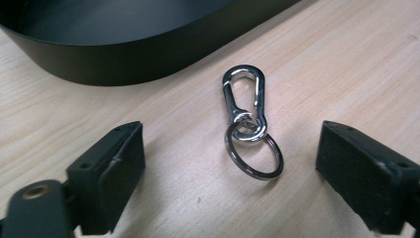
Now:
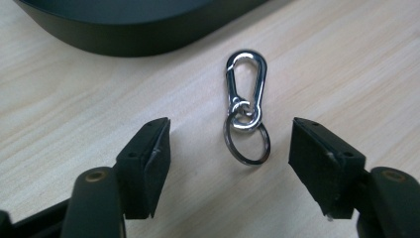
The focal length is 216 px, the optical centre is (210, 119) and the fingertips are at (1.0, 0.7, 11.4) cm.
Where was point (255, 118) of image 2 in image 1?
[259, 128]
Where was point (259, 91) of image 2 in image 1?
[260, 101]
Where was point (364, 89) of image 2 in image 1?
[375, 91]
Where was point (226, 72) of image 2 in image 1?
[223, 88]
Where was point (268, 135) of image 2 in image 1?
[278, 147]
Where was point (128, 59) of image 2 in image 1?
[122, 86]
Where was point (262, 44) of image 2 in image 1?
[256, 61]
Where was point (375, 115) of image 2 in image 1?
[397, 115]
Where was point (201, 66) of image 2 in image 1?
[197, 86]
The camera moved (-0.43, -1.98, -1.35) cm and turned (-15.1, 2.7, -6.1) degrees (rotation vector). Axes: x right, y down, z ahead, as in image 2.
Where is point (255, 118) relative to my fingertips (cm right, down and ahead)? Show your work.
Same point in image 1: (259, 128)
Lens distortion: small
Corrected for the turn = (259, 128) rotated by (15.1, -2.7, 6.1) degrees = (251, 75)
Disparity in y = 75 - 118 = -43 px
Pixels from centre = 75 - 119 = -44 px
Depth = (focal length · move down - pixels from centre · move ahead) / disparity = (216 · (-1.98) - (-44) · (-1.35)) / (-43) = (-427.68 - 59.4) / (-43) = -487.08 / (-43) = 11.3 cm
Right of the camera = (x - centre x) · depth / focal length = (255 - 210) · 11.3 / 216 = 2.4 cm
Down from the camera = (y - centre y) · depth / focal length = (118 - 119) · 11.3 / 216 = -0.1 cm
From the fingertips = (right, down, depth) - fingertips = (2.4, -0.1, 11.3) - (1.0, 0.7, 11.4) = (1.4, -0.8, -0.1) cm
Between the fingers? yes
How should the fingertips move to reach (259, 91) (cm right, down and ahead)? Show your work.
Same point in image 1: (260, 101)
Lens distortion: small
Corrected for the turn = (260, 101) rotated by (15.1, -2.7, 6.1) degrees = (257, 47)
Disparity in y = 47 - 91 = -44 px
Pixels from centre = 47 - 119 = -72 px
Depth = (focal length · move down - pixels from centre · move ahead) / disparity = (216 · (-1.98) - (-72) · (-1.35)) / (-44) = (-427.68 - 97.2) / (-44) = -524.88 / (-44) = 11.9 cm
Right of the camera = (x - centre x) · depth / focal length = (259 - 210) · 11.9 / 216 = 2.7 cm
Down from the camera = (y - centre y) · depth / focal length = (91 - 119) · 11.9 / 216 = -1.5 cm
From the fingertips = (right, down, depth) - fingertips = (2.7, -1.5, 11.9) - (1.0, 0.7, 11.4) = (1.7, -2.2, 0.5) cm
Between the fingers? no
